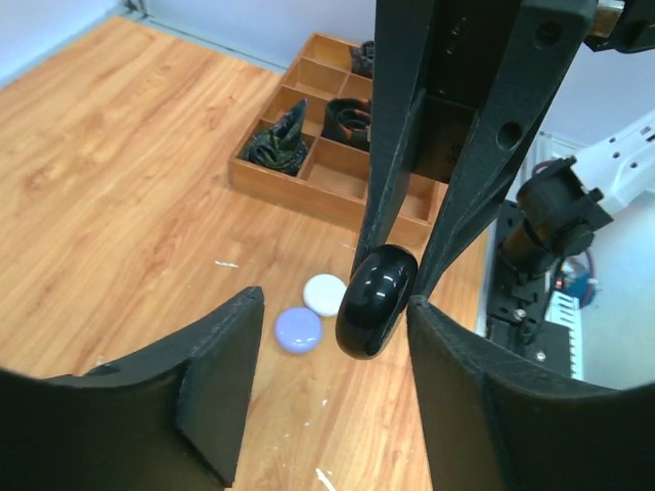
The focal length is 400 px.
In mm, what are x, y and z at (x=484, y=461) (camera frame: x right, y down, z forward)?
(26, 37, 68)

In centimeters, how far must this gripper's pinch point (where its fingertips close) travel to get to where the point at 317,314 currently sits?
28.6

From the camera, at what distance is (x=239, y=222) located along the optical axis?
494 millimetres

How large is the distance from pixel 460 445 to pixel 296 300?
0.372 metres

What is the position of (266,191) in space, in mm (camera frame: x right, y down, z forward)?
(-85, -73, 508)

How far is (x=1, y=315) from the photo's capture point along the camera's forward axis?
1.260 ft

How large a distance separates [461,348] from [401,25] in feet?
0.375

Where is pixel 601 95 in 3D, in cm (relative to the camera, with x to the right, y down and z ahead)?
(43.4, -24.9, 64.1)

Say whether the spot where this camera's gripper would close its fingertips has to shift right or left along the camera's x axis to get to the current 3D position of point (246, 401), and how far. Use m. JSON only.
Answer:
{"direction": "left", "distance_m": 0.026}

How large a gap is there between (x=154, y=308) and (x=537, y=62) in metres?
0.401

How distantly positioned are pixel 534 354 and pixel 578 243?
0.437 feet

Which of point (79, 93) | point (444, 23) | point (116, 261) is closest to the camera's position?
point (444, 23)

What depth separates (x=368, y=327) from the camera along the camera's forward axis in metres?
0.145

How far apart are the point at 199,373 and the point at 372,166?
11.0cm

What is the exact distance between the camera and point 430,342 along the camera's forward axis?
0.349ft

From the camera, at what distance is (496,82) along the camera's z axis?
137 mm

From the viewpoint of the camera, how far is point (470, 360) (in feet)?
0.273

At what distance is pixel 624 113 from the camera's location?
647 mm

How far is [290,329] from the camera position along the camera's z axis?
15.99 inches

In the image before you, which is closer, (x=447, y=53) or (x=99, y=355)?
(x=447, y=53)

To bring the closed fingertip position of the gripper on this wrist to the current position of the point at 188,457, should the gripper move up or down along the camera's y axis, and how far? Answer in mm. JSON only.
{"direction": "down", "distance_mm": 22}

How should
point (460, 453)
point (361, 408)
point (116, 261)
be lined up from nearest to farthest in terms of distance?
point (460, 453) < point (361, 408) < point (116, 261)

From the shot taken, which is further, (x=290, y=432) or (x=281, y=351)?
(x=281, y=351)

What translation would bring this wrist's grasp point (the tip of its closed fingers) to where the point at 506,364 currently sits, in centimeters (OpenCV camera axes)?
(3.6, 0.5, -6.8)

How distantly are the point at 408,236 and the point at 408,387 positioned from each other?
18.1cm

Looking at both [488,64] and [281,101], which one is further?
[281,101]

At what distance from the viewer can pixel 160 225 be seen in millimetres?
472
